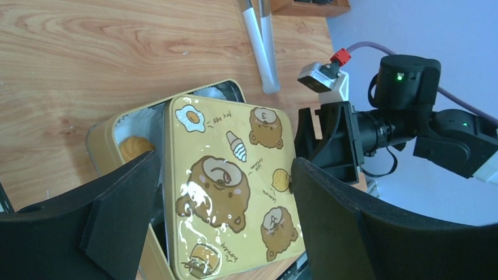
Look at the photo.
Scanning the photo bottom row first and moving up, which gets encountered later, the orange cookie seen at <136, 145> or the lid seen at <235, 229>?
The orange cookie

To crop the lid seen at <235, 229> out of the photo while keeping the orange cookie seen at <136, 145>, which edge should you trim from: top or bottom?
Bottom

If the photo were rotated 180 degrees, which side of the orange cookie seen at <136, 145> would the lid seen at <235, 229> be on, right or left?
Left

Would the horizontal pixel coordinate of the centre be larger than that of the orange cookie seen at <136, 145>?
Yes

